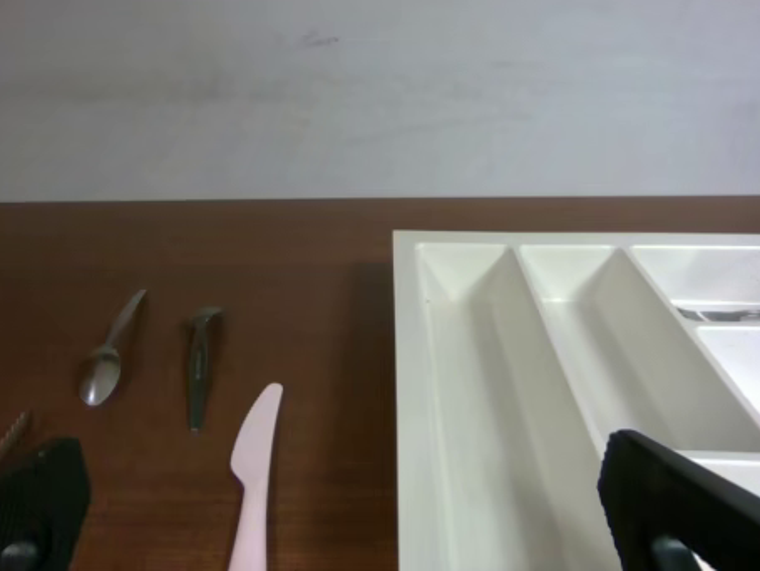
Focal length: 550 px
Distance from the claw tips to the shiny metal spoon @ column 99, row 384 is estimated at 0.305m.
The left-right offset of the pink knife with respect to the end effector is 0.054m left.
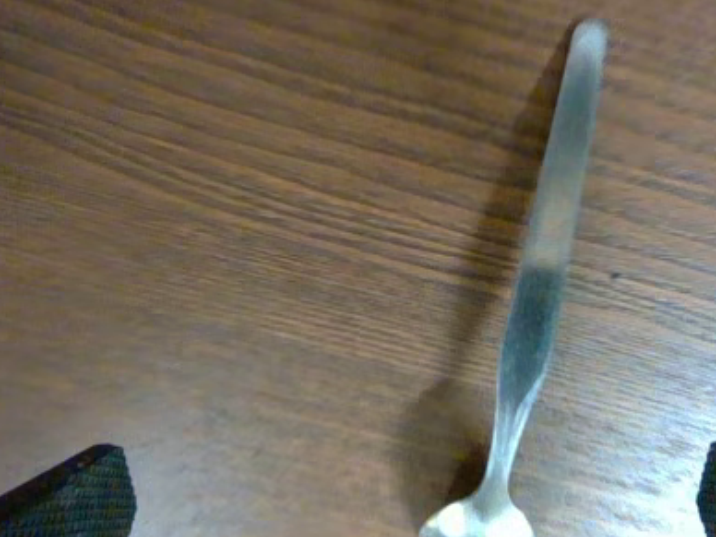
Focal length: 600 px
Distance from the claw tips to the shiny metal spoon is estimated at 0.063m.
